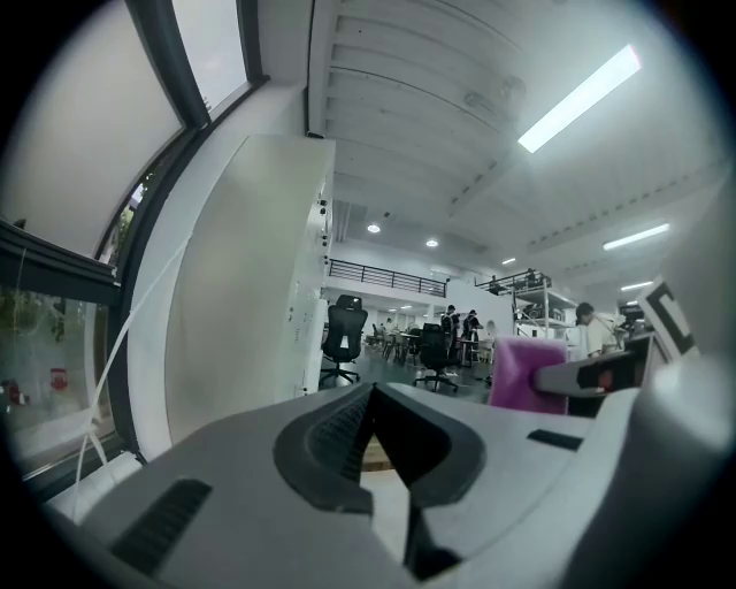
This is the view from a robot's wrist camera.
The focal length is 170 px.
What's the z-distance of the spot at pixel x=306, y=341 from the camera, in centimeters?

I'd estimate 102.7 centimeters.

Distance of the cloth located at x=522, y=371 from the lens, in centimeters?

Roughly 14.2 centimeters from the viewpoint.

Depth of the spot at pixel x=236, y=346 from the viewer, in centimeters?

About 43.0 centimeters.

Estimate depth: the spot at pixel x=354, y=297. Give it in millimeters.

2263 millimeters from the camera.

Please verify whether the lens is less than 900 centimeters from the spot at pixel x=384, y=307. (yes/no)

Yes.

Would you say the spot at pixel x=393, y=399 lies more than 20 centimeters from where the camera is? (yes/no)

No.

